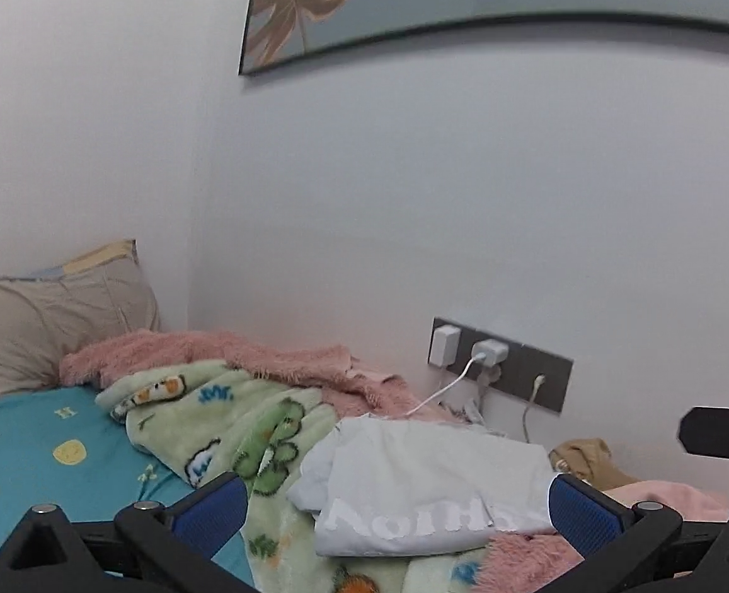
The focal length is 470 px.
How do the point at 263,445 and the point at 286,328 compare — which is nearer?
the point at 263,445

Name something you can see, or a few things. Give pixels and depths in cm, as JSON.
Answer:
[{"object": "green cartoon blanket", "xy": [244, 424], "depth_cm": 70.8}, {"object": "beige pillow", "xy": [24, 335], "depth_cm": 92.9}, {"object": "folded pale grey shirt", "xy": [427, 496], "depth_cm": 42.7}, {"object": "wall socket panel", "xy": [503, 367], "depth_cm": 72.4}]

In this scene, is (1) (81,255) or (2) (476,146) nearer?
(2) (476,146)

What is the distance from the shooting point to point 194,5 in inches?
49.93

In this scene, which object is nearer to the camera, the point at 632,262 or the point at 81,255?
the point at 632,262

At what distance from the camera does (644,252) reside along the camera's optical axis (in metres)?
0.552

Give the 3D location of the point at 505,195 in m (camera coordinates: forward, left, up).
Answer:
(0.698, -0.213, 0.160)

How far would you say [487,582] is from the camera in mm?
304

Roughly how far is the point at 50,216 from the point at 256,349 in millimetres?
799

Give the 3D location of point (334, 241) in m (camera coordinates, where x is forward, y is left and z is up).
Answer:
(0.984, 0.064, 0.115)

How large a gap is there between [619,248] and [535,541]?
0.420 meters

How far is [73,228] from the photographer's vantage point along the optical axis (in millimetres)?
1177

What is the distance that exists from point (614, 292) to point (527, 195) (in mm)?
195

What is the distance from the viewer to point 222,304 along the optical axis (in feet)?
4.438

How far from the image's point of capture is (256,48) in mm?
1094

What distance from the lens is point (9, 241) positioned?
3.392 ft

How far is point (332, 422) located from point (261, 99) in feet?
2.839

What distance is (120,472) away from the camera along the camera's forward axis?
703 millimetres
